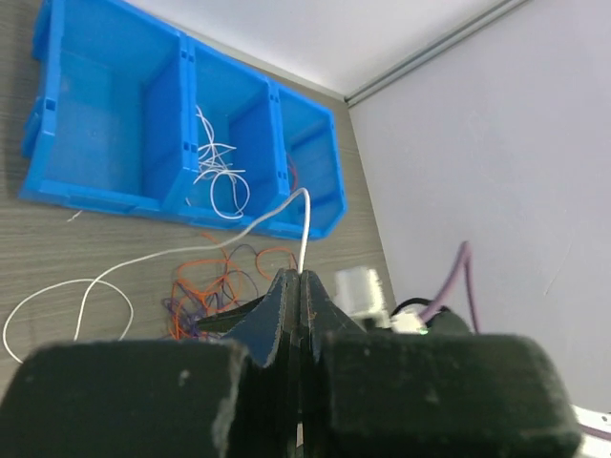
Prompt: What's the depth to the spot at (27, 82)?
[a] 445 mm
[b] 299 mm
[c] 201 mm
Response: a

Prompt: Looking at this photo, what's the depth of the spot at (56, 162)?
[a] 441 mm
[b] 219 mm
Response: a

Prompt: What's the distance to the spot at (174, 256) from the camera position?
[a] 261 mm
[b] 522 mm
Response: b

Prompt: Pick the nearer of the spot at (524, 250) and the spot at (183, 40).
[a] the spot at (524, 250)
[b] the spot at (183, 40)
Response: b

